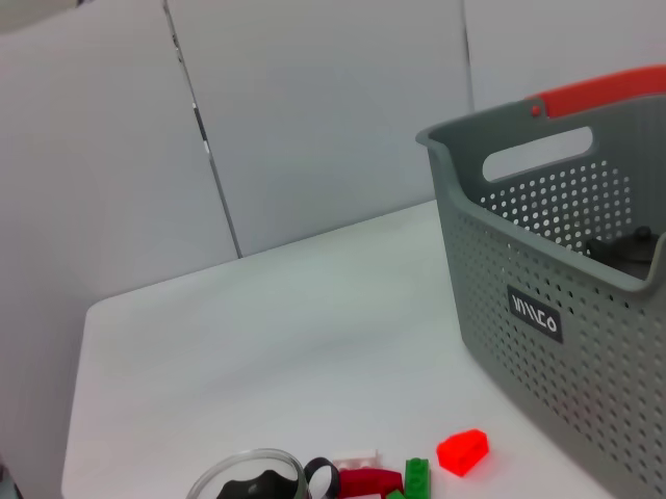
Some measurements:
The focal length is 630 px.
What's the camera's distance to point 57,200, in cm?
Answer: Approx. 83.4 centimetres.
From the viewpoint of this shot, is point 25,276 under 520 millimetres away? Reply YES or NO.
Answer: NO.
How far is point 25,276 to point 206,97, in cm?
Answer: Approx. 34.2 centimetres.
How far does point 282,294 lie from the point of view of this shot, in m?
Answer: Approx. 0.772 metres.
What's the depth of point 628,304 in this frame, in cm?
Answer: Approx. 31.1 centimetres.
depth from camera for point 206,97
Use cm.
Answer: Approx. 83.5 centimetres.
